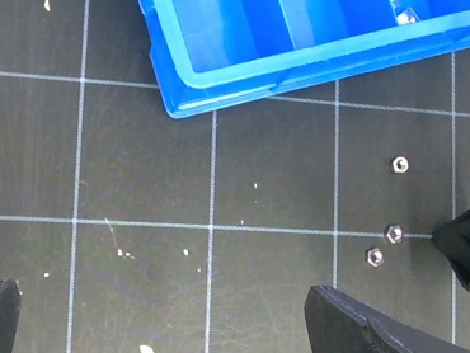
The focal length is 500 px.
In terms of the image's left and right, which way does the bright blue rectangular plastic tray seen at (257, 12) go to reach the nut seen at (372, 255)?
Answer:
right
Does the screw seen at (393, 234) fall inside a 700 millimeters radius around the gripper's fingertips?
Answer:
yes
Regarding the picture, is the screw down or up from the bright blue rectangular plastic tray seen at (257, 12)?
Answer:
down
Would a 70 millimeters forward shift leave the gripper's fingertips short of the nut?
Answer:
yes
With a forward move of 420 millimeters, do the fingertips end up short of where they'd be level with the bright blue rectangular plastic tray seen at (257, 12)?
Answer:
no
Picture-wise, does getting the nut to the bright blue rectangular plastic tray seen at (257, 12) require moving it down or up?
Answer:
up
